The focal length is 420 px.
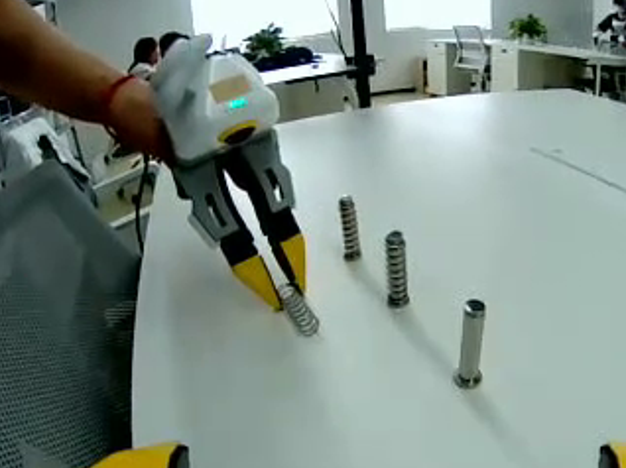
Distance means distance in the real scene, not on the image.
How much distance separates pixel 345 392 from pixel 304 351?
0.158 feet

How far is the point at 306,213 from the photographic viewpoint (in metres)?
0.474

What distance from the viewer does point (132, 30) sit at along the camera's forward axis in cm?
386.8

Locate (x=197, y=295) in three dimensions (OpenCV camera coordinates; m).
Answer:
(-0.103, 0.053, 0.356)

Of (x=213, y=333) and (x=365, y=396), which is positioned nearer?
(x=365, y=396)

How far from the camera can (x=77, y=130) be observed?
378.8cm

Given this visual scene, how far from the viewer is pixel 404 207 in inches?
17.76

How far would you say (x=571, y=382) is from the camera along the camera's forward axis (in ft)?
0.669

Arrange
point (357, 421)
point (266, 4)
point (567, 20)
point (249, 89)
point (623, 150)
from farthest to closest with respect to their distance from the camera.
1. point (567, 20)
2. point (266, 4)
3. point (623, 150)
4. point (249, 89)
5. point (357, 421)

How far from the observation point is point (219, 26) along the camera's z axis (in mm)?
4093

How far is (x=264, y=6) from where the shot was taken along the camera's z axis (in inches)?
161.34

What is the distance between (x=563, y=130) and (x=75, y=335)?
0.808 metres

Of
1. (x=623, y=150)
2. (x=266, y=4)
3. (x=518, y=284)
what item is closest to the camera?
(x=518, y=284)

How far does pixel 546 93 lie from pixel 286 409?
1146 millimetres

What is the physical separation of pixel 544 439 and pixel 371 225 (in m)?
0.280

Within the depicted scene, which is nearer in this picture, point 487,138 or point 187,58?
point 187,58

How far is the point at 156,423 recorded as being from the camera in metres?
0.235

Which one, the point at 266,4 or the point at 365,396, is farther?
the point at 266,4

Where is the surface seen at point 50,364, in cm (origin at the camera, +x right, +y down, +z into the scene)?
(-19.2, 8.6, 24.2)

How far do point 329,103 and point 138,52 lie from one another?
1577 millimetres

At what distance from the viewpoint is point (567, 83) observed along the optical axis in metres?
3.465

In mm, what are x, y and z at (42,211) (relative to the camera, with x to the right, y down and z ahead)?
(-266, -25, 342)

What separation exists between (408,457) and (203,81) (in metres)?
0.246
